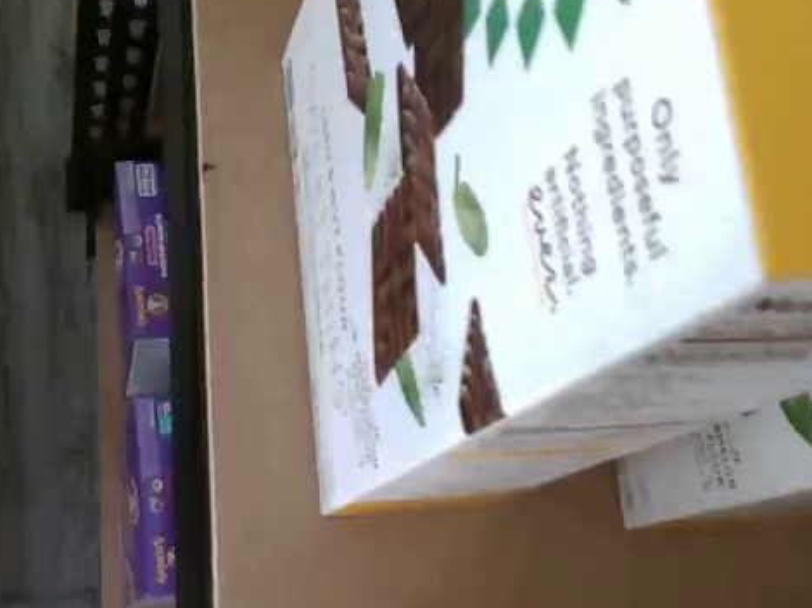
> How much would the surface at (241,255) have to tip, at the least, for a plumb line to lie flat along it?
90°
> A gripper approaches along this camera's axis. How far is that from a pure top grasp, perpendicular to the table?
25°
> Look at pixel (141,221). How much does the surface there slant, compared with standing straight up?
86°
